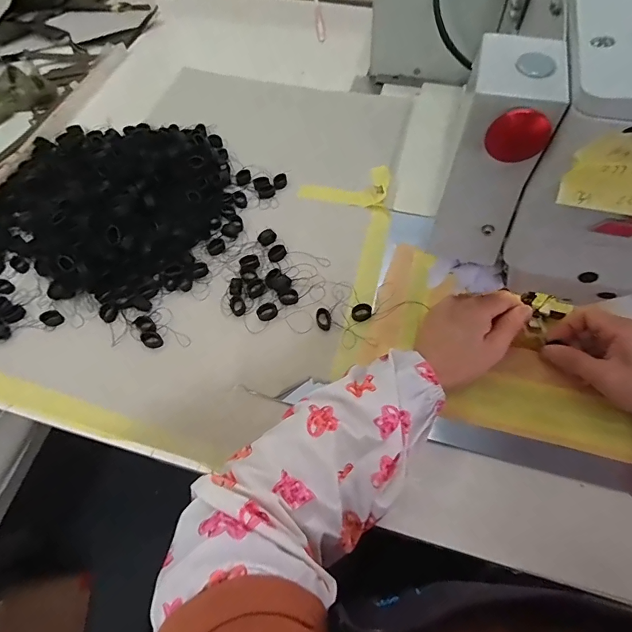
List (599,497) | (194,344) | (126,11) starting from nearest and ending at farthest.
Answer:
(599,497), (194,344), (126,11)

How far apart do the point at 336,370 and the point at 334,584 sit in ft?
0.58

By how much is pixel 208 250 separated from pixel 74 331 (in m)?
0.16

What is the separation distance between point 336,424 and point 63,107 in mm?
605

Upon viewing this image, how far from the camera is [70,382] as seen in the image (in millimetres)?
391

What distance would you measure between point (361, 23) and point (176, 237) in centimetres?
54.6

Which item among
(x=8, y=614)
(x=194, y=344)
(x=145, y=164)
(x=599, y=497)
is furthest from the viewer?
(x=8, y=614)

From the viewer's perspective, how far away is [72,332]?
0.42 m

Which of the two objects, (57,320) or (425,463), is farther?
(57,320)

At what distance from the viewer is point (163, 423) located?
0.37m

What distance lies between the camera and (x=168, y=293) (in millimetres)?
439

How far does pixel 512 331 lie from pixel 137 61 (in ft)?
2.22

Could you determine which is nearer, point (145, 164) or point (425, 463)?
point (425, 463)

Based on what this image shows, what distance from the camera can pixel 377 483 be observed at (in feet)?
0.97

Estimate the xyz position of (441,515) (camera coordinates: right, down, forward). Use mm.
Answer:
(101, 160, 326)

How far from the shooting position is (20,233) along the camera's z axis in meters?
0.49

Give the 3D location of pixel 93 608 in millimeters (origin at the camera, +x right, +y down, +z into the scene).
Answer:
(-585, 769, 1067)

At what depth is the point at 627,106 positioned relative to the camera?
6.80 inches

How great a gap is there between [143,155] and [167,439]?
343 mm

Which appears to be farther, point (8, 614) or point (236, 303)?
point (8, 614)

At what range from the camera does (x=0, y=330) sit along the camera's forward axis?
1.362ft

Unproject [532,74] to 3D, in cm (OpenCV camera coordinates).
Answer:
(10.4, -11.6, 19.5)

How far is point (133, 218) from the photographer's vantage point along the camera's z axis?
0.45 m
